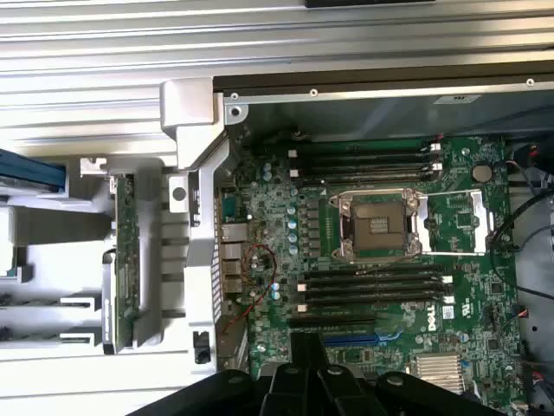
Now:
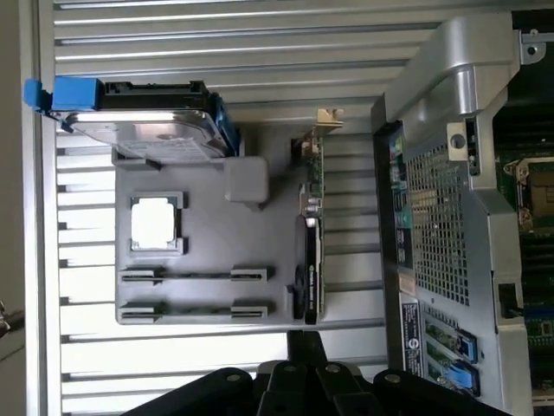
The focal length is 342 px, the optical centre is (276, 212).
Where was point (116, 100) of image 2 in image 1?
out of view
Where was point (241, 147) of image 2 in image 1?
[66, 184]
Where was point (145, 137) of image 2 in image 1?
out of view
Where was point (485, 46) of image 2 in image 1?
[188, 108]
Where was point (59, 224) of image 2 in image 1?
out of view
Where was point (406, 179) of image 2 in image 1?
hidden
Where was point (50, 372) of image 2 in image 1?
out of view
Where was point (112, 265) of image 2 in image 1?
out of view
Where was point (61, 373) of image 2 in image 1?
out of view
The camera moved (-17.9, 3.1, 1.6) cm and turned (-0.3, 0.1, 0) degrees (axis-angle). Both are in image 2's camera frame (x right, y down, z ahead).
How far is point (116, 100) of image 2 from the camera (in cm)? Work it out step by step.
In image 1: out of view, so can't triangulate
Estimated depth ~ 21.0 cm
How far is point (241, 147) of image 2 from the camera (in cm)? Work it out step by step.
In image 1: (66, 184)
Lens distortion: small
With the camera's turn undone = (66, 184) rotated by (0.3, -0.1, 0) degrees = (65, 182)
Shift in x = 65 - 241 = -176 px
Pixels from centre = 65 - 276 = -211 px
Depth = (focal length * move right - pixels from centre * move ahead) / shift = (342 * (-17.9) - (-211) * 1.6) / (-176) = (-6121.8 - (-337.6)) / (-176) = -5784.2 / (-176) = 32.9 cm
